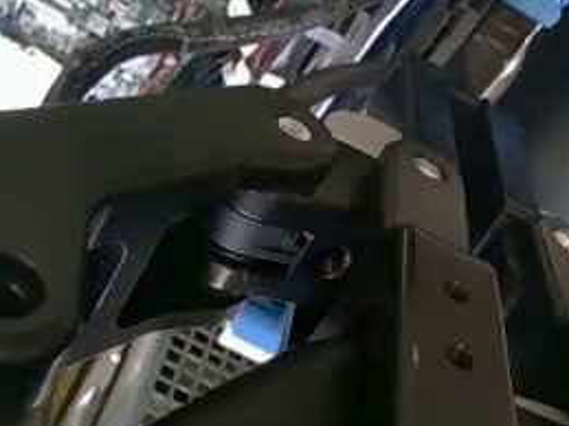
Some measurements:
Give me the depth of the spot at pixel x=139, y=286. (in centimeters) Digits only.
11.0

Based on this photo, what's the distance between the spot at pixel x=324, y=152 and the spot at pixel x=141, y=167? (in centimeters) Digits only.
2.7

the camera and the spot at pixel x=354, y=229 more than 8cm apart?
yes

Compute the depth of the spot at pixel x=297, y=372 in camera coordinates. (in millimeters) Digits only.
87

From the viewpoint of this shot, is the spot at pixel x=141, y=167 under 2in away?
no

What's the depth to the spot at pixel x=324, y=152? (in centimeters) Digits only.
11.3

